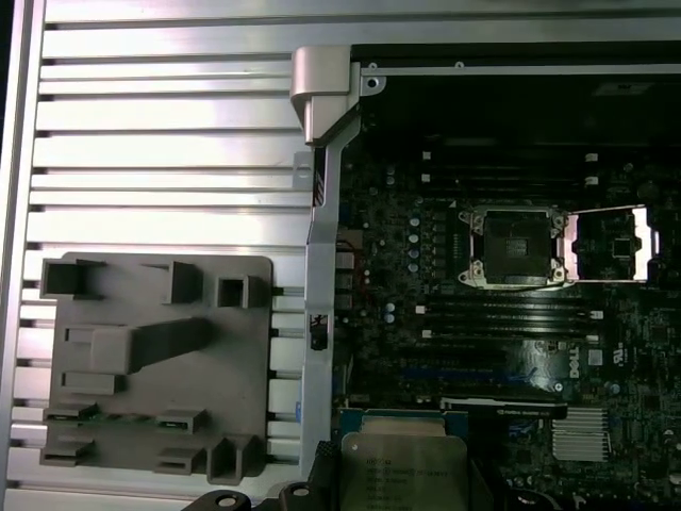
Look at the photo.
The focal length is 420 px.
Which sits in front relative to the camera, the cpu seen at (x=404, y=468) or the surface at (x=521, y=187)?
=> The cpu seen at (x=404, y=468)
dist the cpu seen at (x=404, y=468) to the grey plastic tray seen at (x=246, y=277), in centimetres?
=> 25.1 centimetres
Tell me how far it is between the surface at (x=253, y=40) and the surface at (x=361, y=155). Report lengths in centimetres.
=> 16.9 centimetres
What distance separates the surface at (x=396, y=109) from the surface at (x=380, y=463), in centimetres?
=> 23.1 centimetres
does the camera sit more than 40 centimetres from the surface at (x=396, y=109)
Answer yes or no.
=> No
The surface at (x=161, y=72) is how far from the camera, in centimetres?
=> 43.0 centimetres
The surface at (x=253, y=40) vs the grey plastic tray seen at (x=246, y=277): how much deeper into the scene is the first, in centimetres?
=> 5.8 centimetres
